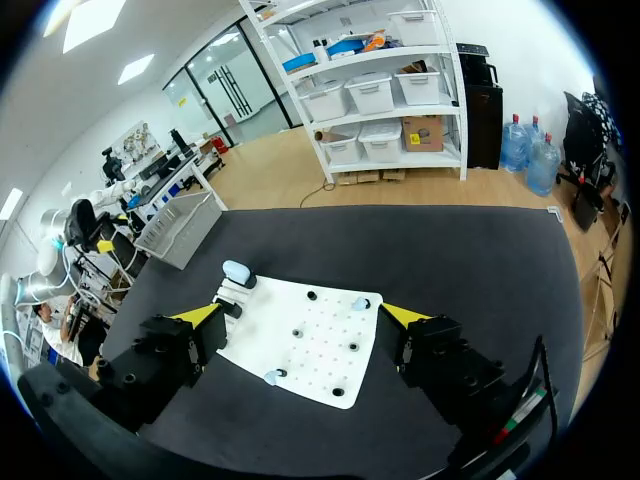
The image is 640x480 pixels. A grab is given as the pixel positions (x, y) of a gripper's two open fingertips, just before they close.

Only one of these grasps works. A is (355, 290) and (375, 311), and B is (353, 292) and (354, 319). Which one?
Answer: A

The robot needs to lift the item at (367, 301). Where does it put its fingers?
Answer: [[361, 288], [363, 320]]

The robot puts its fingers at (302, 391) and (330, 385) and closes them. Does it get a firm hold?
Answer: No

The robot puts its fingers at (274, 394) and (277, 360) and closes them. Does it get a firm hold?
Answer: Yes

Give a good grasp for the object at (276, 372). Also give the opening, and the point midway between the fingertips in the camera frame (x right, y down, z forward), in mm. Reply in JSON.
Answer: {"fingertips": [[273, 364], [283, 392]], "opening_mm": 43, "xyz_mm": [-37, 186, 224]}

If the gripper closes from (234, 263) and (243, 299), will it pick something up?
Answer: Yes

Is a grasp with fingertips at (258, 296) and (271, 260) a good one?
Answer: No

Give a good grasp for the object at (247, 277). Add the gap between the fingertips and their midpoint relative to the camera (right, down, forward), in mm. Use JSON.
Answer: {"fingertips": [[235, 289], [249, 266]], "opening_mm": 49, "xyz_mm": [-112, 77, 348]}

